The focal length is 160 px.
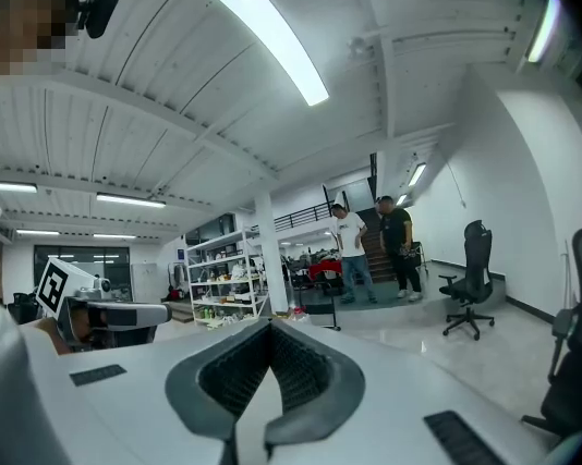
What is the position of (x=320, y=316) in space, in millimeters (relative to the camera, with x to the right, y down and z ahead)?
(561, 1501, 2762)

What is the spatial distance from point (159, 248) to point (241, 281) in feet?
15.470

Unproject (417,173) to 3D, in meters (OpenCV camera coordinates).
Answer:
(2.722, -1.256, 3.023)

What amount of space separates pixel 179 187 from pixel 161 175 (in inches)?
19.58

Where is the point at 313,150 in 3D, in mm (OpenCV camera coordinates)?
(382, -1337, 2563)

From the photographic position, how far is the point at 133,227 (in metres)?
3.483

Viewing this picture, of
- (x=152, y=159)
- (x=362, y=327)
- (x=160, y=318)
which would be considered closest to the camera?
(x=160, y=318)

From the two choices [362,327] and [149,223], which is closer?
[362,327]

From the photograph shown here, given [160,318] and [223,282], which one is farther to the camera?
[223,282]

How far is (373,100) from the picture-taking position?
1.649m

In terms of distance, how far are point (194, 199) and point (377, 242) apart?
543.9 cm

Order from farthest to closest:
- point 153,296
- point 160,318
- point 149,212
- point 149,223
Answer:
point 153,296 > point 149,223 > point 149,212 > point 160,318

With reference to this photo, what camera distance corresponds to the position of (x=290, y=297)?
413.1 centimetres

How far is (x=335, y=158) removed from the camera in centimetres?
253.8

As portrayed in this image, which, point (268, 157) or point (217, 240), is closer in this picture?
point (268, 157)

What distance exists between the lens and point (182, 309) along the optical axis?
415.5 centimetres

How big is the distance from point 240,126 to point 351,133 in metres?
1.614

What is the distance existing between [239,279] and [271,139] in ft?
7.364

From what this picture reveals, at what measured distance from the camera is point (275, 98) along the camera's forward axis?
1480 millimetres

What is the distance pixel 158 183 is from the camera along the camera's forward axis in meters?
2.210

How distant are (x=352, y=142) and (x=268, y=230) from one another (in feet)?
6.772

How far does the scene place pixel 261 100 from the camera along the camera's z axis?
1472 millimetres

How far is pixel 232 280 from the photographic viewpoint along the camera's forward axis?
8.877ft
